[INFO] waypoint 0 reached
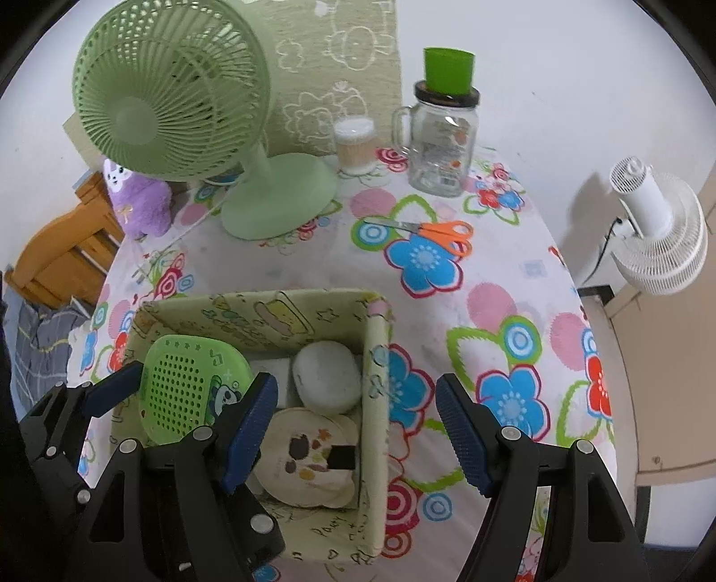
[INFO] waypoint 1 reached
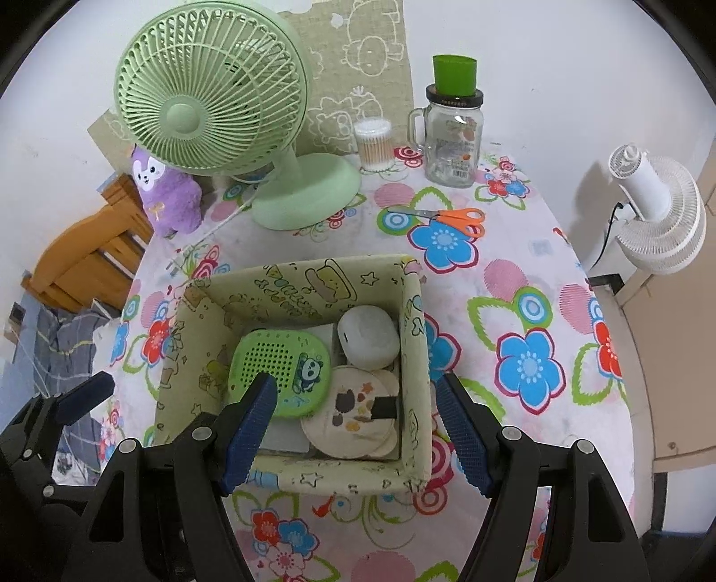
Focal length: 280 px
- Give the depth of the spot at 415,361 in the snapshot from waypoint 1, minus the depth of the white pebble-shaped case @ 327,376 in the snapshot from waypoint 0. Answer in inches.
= -1
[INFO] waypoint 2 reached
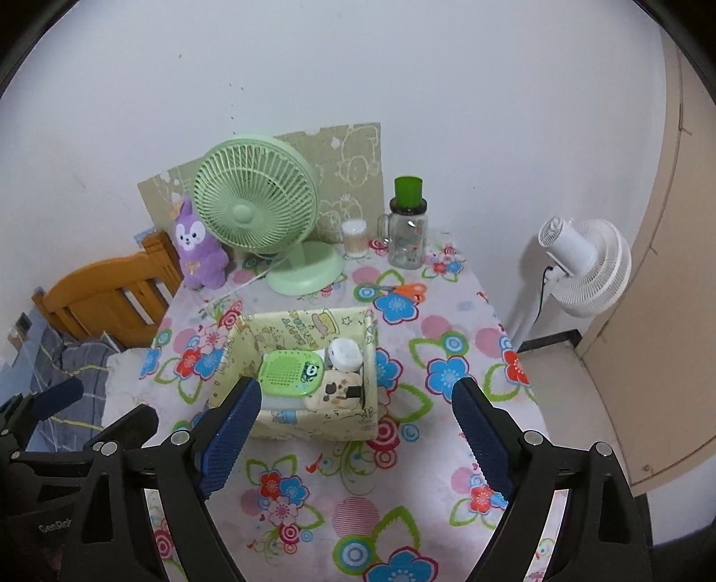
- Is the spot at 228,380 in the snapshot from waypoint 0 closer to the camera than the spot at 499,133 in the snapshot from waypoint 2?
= Yes.
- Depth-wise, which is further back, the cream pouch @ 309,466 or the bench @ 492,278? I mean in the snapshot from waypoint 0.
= bench
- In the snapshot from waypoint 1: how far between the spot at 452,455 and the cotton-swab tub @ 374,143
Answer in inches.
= 16
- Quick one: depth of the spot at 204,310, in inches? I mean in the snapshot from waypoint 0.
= 7
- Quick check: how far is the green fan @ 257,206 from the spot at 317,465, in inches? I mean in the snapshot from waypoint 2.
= 14
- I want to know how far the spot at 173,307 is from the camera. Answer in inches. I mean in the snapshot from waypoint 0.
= 7
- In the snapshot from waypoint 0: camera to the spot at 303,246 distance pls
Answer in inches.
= 12
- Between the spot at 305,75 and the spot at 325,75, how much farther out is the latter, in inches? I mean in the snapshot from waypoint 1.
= 6
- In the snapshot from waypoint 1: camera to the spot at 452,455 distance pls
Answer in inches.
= 8
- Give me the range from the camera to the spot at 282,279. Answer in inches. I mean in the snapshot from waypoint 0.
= 11
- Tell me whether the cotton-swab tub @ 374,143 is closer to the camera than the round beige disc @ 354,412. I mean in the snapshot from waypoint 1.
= No.
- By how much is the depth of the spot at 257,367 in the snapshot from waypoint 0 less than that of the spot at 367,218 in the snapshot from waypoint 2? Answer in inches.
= 17
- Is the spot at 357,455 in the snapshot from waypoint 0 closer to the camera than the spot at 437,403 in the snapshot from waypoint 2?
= Yes.
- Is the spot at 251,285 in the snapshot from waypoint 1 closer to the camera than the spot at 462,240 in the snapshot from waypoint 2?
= Yes.
